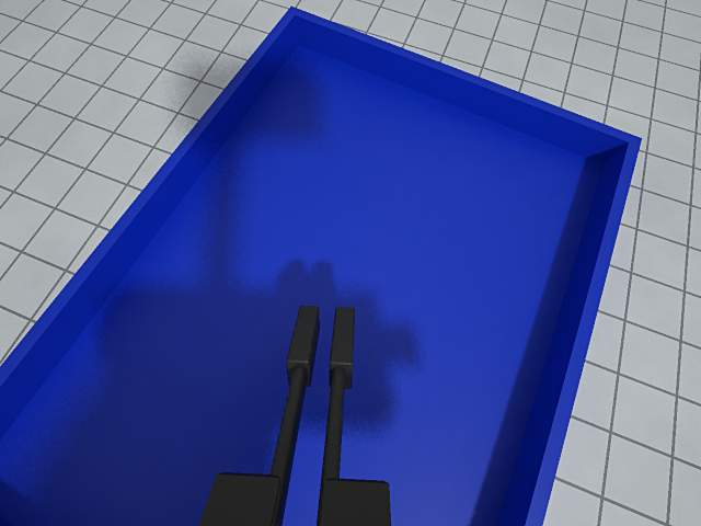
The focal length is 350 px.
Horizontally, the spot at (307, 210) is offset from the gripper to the left.
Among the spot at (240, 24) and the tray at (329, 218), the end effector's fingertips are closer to the tray at (329, 218).
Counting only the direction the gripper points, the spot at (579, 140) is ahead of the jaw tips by 0.098 m.
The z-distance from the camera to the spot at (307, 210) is 0.175 m.
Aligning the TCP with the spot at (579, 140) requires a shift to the right.
